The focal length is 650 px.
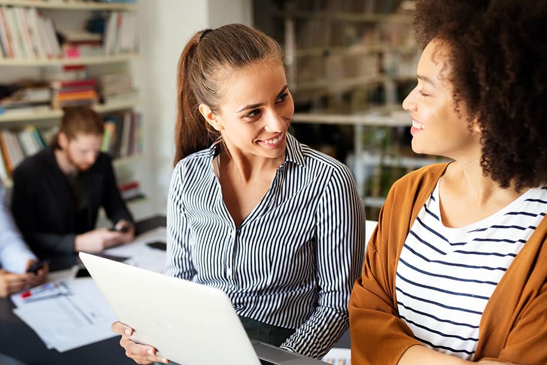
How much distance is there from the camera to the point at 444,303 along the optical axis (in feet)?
3.81

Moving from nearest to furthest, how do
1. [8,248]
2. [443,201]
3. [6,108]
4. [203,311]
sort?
1. [203,311]
2. [443,201]
3. [8,248]
4. [6,108]

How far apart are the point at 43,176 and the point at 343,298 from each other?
2.04 m

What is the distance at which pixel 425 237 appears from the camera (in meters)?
1.22

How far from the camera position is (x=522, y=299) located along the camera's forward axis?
3.48 feet

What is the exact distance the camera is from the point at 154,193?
5.03 metres

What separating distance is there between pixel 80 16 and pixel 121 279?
386 centimetres

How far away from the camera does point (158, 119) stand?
15.9ft

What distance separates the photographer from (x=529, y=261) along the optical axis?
1059 mm

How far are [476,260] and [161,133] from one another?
396cm

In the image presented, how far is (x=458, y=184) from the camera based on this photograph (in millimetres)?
1235

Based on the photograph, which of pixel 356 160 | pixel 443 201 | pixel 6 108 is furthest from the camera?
pixel 356 160

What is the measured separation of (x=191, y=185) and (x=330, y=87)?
3334 mm

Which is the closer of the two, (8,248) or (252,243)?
(252,243)

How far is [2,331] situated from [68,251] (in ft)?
2.87

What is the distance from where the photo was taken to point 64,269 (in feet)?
8.04

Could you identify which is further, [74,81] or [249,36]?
[74,81]

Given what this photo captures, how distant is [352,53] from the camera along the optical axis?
480 centimetres

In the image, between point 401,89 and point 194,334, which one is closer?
point 194,334

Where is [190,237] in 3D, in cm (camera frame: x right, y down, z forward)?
(-20, 13, 158)

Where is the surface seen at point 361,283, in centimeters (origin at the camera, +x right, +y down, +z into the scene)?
(18, 21, 133)

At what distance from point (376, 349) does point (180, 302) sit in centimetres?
39

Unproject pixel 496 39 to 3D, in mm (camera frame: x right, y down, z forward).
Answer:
(351, -224, 1042)
